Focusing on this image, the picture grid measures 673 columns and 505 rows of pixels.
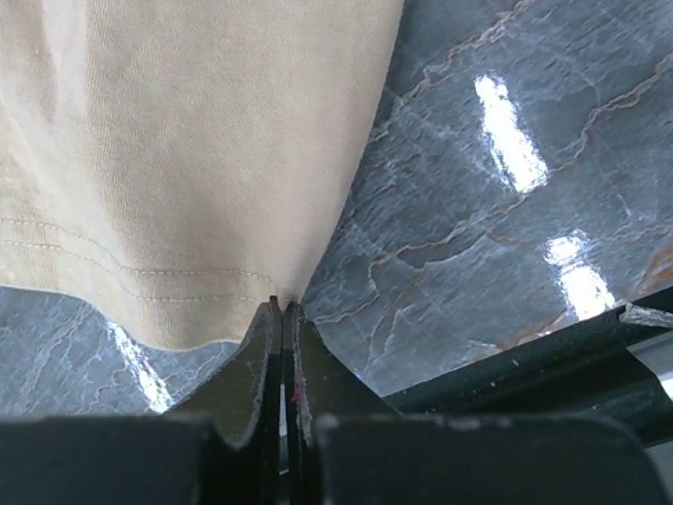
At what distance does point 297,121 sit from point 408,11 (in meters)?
0.04

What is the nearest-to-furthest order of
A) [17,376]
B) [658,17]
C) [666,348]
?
[658,17] → [666,348] → [17,376]

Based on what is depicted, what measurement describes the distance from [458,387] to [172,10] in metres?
0.14

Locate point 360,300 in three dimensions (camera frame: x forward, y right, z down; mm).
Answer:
(158, 7, 14)

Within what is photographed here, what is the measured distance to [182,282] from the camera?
0.509 ft

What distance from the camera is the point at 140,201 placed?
14.9 centimetres

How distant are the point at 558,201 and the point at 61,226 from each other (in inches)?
5.68

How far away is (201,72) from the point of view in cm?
14.3

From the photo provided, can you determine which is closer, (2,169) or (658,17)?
(658,17)

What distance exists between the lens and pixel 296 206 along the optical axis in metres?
0.15

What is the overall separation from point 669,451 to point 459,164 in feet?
0.30

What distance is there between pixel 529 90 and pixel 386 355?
0.08 meters

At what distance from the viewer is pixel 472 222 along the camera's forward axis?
14.9 centimetres

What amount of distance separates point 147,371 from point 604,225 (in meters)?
0.14

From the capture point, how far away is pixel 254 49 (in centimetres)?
14.0

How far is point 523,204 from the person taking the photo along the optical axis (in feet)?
0.48

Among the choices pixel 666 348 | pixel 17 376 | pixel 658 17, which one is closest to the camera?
pixel 658 17

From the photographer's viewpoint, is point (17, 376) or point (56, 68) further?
point (17, 376)

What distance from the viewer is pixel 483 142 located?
0.468ft

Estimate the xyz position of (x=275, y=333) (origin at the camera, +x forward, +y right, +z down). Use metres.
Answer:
(0.119, -0.013, 0.018)

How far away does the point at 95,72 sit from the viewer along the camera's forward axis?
140mm

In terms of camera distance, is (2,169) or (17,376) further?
(17,376)

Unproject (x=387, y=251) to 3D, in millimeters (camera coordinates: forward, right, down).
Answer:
(154, 14, 0)
